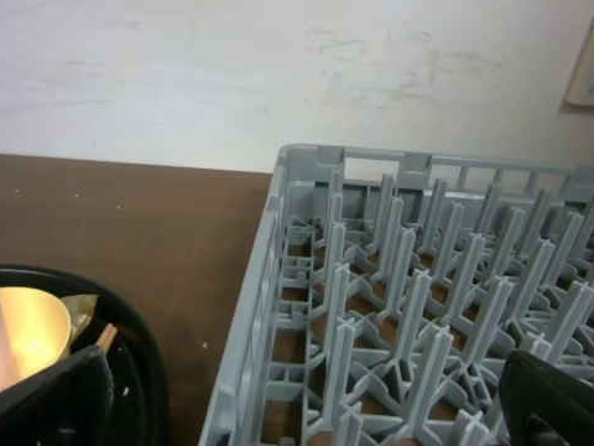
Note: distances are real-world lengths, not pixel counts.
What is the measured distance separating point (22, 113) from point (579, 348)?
0.751 m

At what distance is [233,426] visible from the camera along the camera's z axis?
0.526 ft

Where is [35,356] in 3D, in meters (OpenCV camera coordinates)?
(-0.179, 0.091, 0.274)

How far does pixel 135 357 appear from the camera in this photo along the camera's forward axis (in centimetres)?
29.4

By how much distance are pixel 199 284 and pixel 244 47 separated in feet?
1.102

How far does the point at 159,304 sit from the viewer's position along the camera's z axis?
361 mm

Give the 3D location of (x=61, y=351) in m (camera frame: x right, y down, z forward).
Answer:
(-0.143, 0.078, 0.243)

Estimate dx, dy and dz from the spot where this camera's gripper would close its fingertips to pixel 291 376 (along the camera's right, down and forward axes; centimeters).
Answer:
(-0.4, 7.7, 19.8)

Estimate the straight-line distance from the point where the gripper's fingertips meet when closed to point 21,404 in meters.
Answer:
0.054

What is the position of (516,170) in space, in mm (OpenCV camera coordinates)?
(246, -59, 446)

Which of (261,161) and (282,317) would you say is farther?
(261,161)

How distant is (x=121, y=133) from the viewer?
0.612m

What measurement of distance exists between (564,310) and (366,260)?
0.179 m

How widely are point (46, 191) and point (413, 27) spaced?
53.5cm

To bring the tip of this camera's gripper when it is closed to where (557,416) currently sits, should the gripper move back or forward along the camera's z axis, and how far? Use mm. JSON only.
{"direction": "back", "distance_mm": 21}

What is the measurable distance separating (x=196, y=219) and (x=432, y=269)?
281 millimetres

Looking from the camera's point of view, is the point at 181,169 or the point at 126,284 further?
the point at 181,169

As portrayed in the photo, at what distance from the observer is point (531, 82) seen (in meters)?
0.551

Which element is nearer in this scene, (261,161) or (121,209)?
(121,209)

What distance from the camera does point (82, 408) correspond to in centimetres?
8.5

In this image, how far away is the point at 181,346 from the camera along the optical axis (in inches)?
12.59

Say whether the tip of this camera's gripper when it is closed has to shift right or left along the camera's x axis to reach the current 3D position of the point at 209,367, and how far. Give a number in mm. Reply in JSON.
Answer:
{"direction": "left", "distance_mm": 66}

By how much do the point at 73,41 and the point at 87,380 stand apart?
0.604 metres

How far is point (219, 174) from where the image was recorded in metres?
0.621

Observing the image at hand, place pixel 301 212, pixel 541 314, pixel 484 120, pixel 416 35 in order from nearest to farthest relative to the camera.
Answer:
pixel 541 314, pixel 301 212, pixel 416 35, pixel 484 120

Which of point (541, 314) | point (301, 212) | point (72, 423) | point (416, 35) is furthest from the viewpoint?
point (416, 35)

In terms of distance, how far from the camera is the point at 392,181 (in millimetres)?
428
